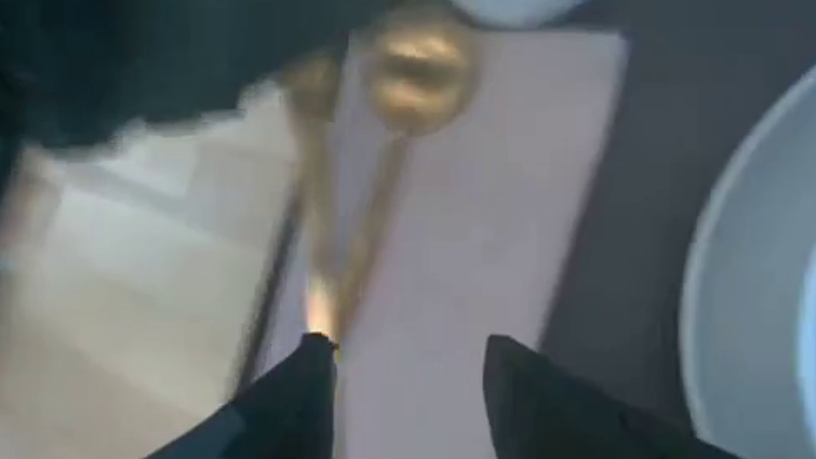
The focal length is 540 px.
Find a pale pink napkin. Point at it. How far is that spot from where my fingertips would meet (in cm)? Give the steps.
Where the fingertips would meet: at (411, 366), depth: about 10.9 cm
Pale pink napkin: at (498, 176), depth: about 23.5 cm
Ahead = object depth - fingertip depth = 23.5 - 10.9 = 12.6 cm
Right of the fingertips: about 5.0 cm
Down from the fingertips: about -6.1 cm
Total distance = sqrt(ahead^2 + right^2 + down^2) = sqrt(12.6^2 + 5.0^2 + (-6.1)^2) = 14.9 cm
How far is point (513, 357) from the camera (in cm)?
9.1
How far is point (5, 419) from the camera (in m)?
0.342
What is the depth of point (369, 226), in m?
0.257
